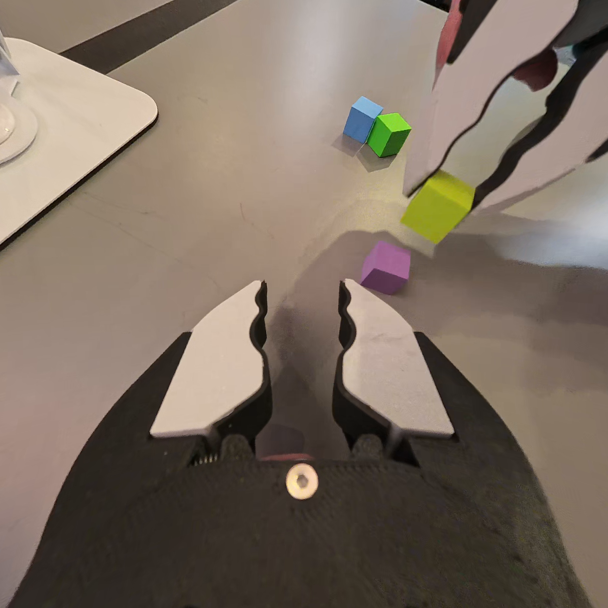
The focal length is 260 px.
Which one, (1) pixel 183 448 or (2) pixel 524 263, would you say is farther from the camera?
(2) pixel 524 263

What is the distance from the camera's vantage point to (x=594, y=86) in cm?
10.2

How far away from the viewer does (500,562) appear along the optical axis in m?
0.040

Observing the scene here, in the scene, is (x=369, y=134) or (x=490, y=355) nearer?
(x=490, y=355)

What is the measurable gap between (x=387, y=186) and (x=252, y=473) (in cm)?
25.6

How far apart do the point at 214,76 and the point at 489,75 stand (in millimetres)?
270

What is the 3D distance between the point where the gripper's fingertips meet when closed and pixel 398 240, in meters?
0.119

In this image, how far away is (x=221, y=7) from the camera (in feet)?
1.056

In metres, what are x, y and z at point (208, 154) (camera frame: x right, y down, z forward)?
(-0.082, -0.129, 0.219)

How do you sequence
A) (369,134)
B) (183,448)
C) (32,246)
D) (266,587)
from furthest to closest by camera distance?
(369,134)
(32,246)
(183,448)
(266,587)

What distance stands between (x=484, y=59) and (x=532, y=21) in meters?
0.016

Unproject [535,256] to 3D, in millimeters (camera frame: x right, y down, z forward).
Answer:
(218, -44, 239)

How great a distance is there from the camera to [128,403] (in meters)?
0.067

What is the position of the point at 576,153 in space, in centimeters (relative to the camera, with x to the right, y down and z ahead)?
(12.1, -6.7, 11.4)

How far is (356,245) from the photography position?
8.16 inches

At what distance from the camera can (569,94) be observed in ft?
0.353

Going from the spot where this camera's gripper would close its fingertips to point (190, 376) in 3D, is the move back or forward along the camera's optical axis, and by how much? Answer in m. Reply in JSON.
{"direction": "back", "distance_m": 0.068}

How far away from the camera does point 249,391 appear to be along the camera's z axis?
0.071 meters

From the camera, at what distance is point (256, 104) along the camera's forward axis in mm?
258

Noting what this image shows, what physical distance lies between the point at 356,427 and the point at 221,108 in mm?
299

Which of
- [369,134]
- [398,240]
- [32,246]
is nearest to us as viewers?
[32,246]

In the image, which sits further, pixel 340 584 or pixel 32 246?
pixel 32 246

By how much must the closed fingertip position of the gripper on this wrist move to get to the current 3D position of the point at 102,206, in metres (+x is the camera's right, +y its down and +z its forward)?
(-0.143, -0.059, 0.038)

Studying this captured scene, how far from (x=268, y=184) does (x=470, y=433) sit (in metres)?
0.217

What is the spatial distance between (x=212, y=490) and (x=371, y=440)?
3.4 centimetres

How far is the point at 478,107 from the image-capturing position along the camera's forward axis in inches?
4.47

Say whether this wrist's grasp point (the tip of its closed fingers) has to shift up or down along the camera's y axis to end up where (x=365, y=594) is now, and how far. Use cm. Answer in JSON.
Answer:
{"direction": "down", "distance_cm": 5.3}
